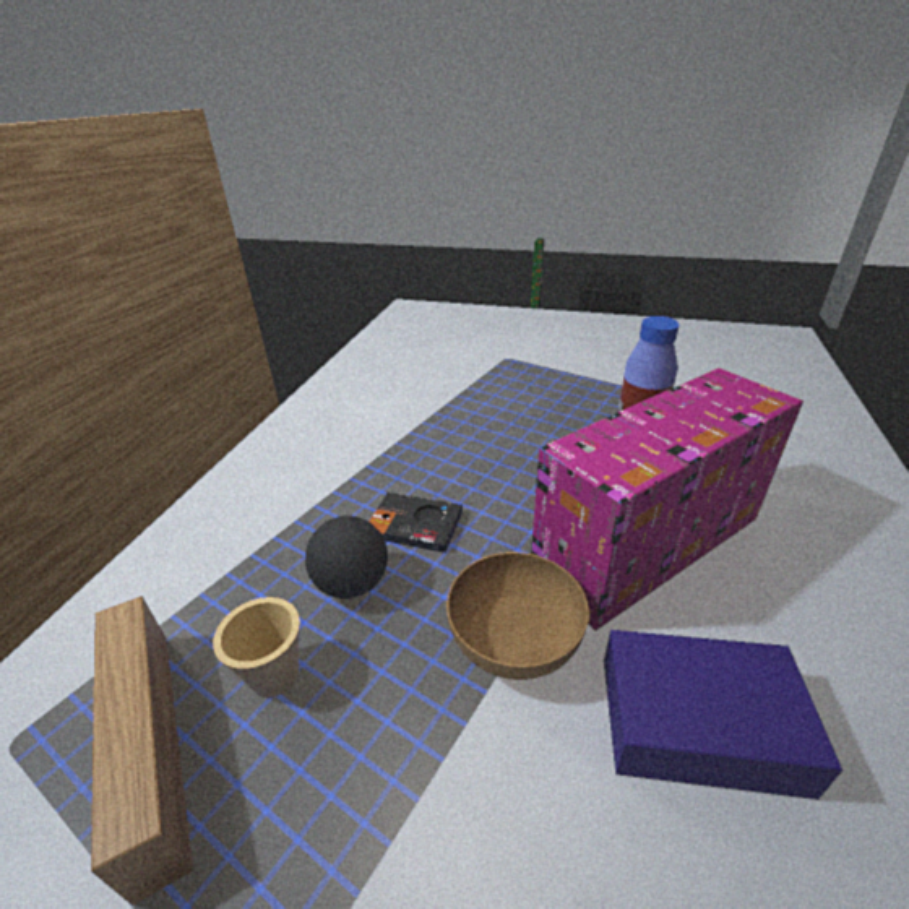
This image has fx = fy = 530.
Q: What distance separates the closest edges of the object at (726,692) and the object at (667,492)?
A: 21 millimeters
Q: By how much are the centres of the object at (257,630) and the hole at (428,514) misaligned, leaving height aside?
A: 162 millimeters
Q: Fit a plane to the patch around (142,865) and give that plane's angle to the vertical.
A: 0°
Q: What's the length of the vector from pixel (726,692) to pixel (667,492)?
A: 108 millimeters
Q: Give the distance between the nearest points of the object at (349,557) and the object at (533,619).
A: 53 millimeters
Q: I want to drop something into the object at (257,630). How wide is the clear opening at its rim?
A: 40 millimeters
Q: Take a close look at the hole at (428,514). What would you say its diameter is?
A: 24 millimeters
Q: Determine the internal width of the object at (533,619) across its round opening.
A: 82 millimeters
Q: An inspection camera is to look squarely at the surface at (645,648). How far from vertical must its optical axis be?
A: 0°
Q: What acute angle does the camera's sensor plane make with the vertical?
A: 35°
